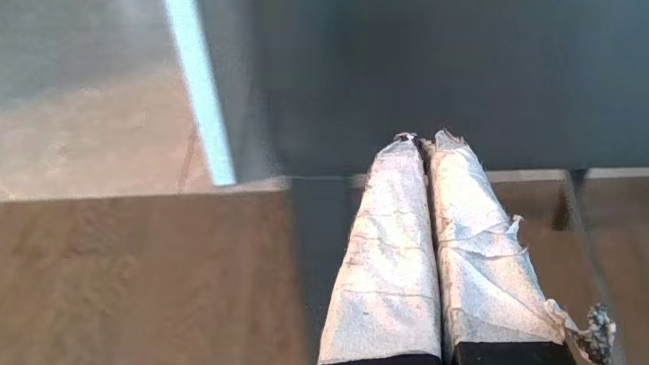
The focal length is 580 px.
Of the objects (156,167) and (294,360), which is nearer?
(294,360)

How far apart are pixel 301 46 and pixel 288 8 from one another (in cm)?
1.8

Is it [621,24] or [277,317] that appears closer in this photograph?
[621,24]

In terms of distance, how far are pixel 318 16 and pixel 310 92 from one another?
0.128 ft

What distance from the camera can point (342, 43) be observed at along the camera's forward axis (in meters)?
0.25

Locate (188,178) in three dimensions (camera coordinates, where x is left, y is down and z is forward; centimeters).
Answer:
(24.1, -0.7, 106.0)

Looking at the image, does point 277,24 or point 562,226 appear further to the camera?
point 562,226

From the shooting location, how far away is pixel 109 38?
1407 mm

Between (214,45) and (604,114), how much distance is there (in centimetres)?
72.0

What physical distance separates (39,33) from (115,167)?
56.8cm

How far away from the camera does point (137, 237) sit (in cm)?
97.0

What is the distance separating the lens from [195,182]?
1.05 meters

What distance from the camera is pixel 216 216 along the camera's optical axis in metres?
0.99

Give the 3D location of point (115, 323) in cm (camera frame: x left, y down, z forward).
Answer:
(30.0, 20.4, 85.9)

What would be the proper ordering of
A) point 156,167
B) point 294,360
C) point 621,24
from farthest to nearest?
point 156,167 > point 294,360 > point 621,24

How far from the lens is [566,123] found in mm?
276

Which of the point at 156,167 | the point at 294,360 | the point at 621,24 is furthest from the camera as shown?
the point at 156,167

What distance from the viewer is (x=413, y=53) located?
251 millimetres

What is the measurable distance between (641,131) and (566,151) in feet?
0.12

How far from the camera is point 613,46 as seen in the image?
0.24m

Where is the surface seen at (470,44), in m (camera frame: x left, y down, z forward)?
(-0.063, -0.059, 0.247)

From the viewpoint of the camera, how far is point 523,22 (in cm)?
23.8

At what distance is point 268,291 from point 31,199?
46.4 cm
